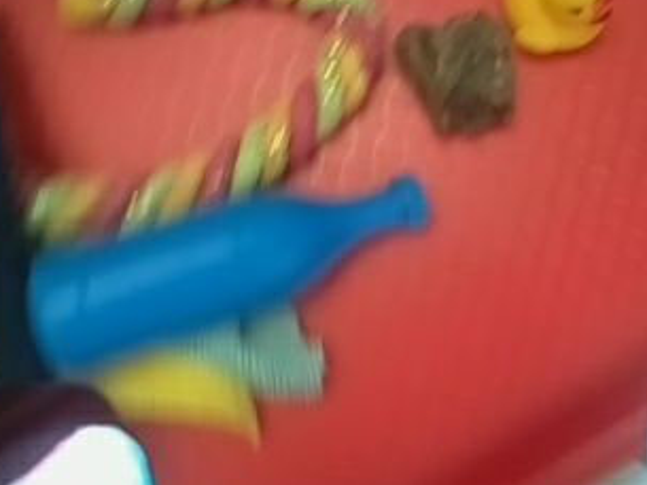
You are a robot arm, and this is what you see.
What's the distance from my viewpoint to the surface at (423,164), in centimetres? About 22.5 centimetres
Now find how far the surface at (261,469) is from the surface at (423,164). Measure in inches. About 4.4 inches
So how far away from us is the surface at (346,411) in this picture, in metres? About 0.229 metres
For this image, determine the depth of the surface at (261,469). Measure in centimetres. About 23.2 centimetres
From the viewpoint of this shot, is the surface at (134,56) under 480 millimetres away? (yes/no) Yes
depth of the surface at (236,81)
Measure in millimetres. About 230 millimetres
